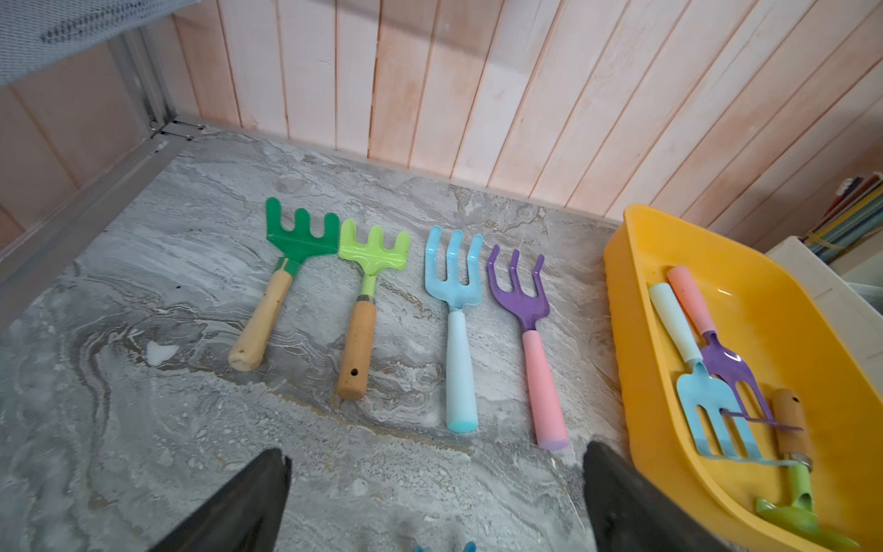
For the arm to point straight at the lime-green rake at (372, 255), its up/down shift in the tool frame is 1.5 inches down.
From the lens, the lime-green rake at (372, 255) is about 12.9 inches away.
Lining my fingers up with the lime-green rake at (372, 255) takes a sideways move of 2.5 inches left.
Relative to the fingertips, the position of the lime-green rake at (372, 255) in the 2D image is higher.
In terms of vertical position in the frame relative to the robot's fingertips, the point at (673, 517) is further down.
